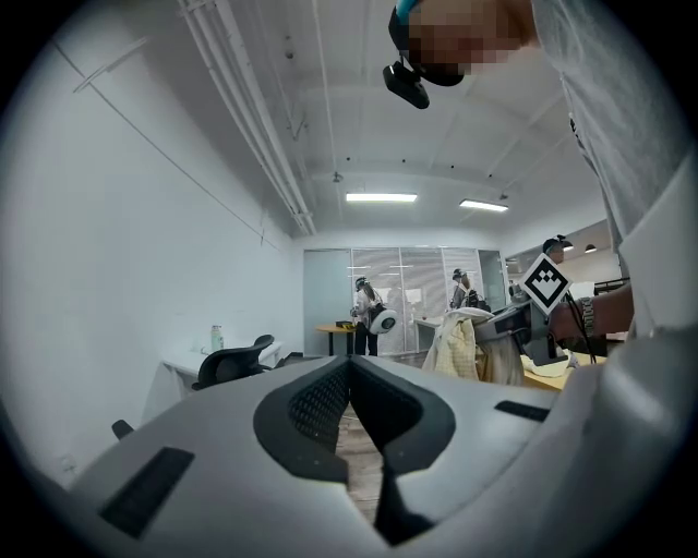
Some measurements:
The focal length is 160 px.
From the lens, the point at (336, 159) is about 279 cm away.
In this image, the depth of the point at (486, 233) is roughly 382 cm.
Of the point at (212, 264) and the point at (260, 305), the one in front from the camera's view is the point at (212, 264).
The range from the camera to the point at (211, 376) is 34 cm.
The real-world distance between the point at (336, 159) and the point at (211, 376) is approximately 352 cm.
